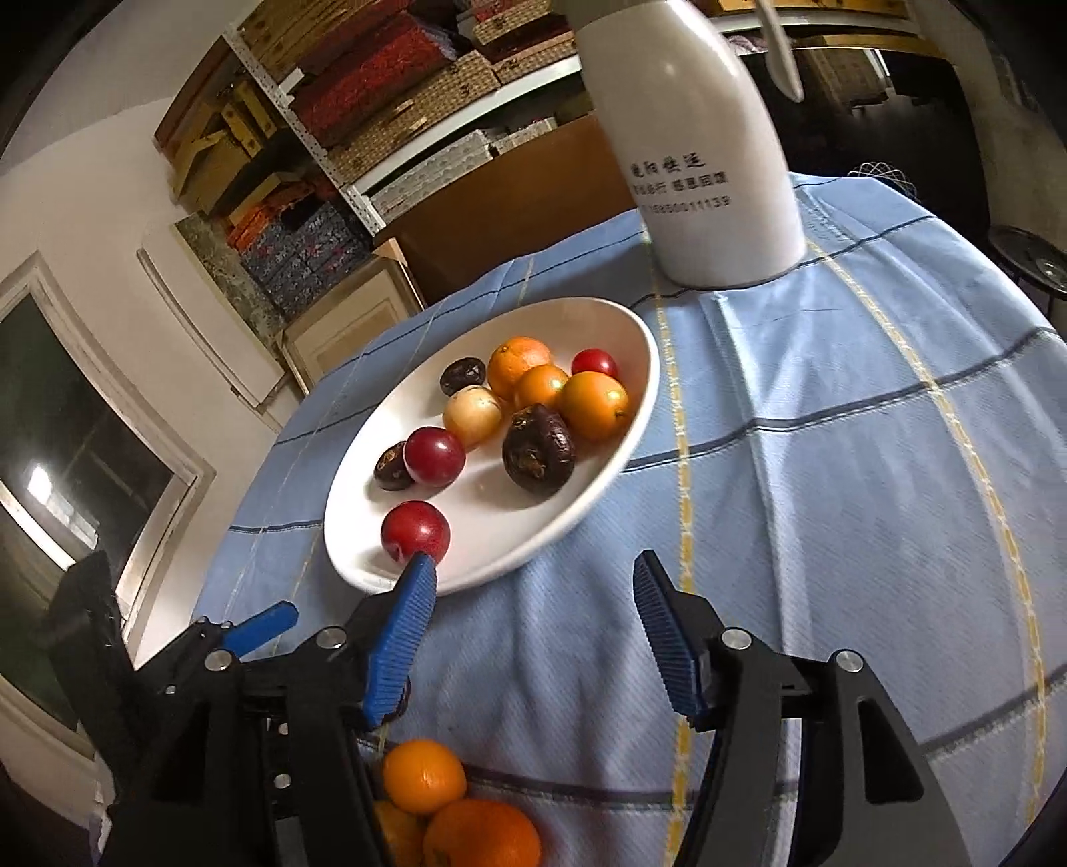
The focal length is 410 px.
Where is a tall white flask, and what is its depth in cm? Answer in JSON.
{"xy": [683, 115], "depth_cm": 19.3}
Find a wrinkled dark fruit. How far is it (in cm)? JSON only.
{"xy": [539, 449], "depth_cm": 21.0}
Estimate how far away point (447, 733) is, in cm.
16.2
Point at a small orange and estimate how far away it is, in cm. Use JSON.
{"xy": [424, 777], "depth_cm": 12.3}
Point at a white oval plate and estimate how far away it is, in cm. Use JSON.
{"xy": [498, 522], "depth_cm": 22.8}
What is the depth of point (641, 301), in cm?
32.1
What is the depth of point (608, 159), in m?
0.837
